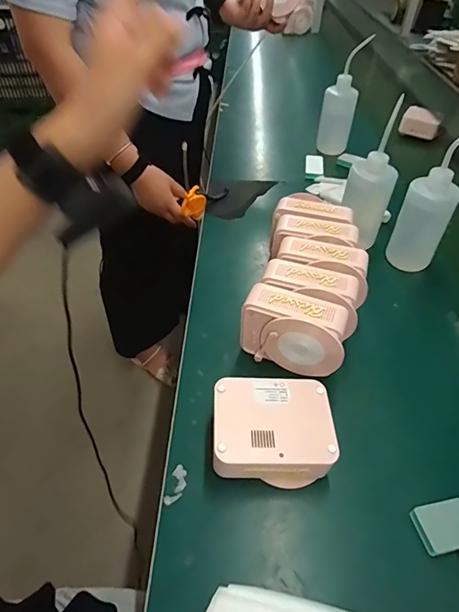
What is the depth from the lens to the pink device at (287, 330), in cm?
51.3
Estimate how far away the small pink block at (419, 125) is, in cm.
109.8
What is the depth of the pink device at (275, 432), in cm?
43.8
